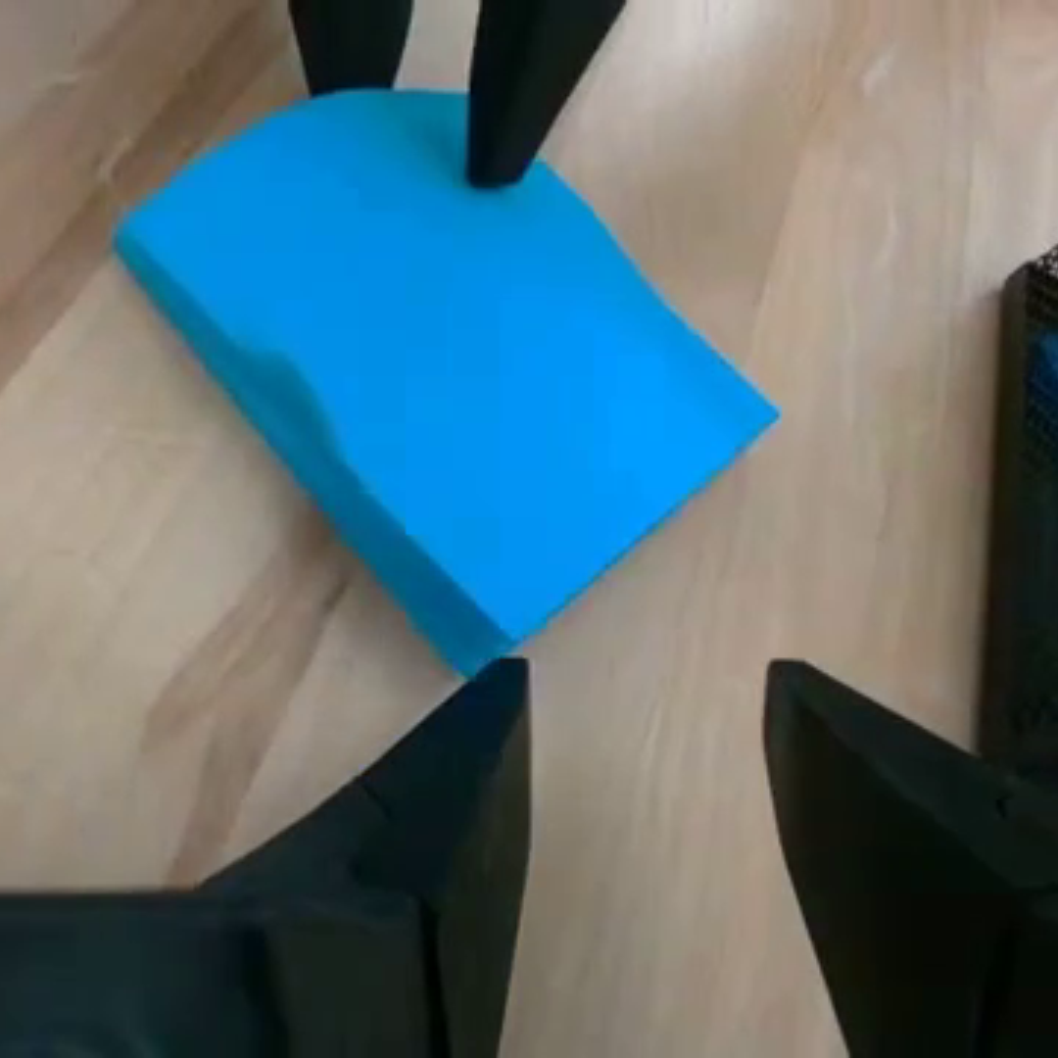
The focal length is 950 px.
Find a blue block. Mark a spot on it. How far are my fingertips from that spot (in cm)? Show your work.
Where the fingertips would meet: pixel (643, 694), depth ~ 10.9 cm
Blue block: pixel (483, 395), depth ~ 12.3 cm
Ahead = object depth - fingertip depth = 12.3 - 10.9 = 1.4 cm
Right of the fingertips ~ -1.9 cm
Down from the fingertips ~ -3.6 cm
Total distance = sqrt(ahead**2 + right**2 + down**2) = sqrt(1.4**2 + (-1.9)**2 + (-3.6)**2) = 4.3 cm
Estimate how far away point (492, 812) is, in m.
0.076
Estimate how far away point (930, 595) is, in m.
0.172
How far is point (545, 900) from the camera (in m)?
0.119
